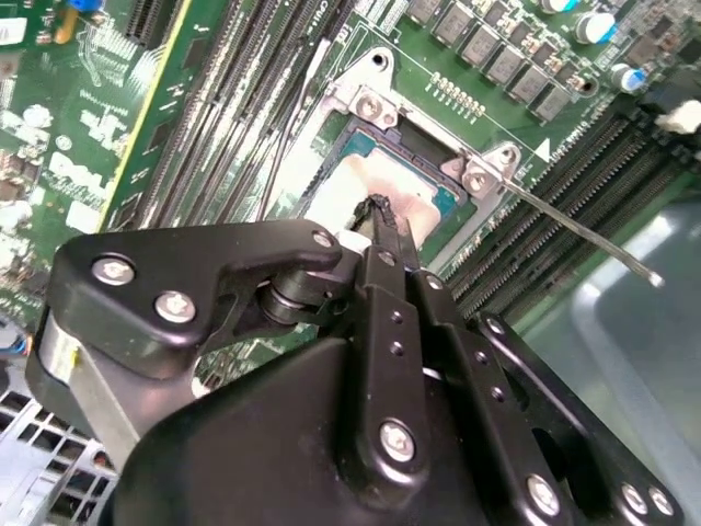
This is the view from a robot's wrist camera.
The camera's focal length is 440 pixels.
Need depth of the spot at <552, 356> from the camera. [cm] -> 17.8 cm
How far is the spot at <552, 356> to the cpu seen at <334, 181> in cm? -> 11.5 cm
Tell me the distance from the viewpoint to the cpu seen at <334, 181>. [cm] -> 15.6 cm
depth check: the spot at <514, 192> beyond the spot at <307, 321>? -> yes
